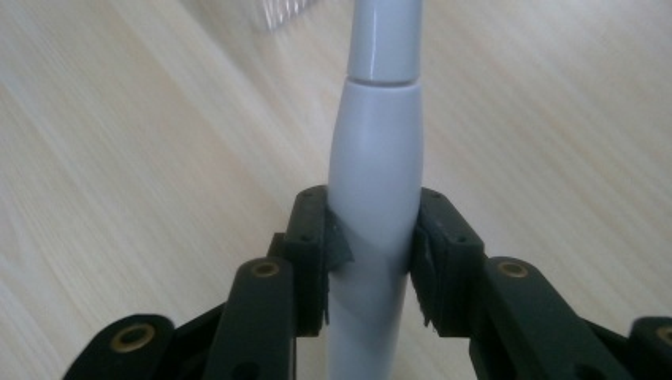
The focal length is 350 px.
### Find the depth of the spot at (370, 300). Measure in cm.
9.3

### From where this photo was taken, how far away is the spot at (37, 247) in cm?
20.1

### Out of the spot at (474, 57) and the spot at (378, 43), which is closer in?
spot at (378, 43)

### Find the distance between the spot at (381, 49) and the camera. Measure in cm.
7.0

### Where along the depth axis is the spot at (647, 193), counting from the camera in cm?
21.0

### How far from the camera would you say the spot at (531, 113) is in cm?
21.9

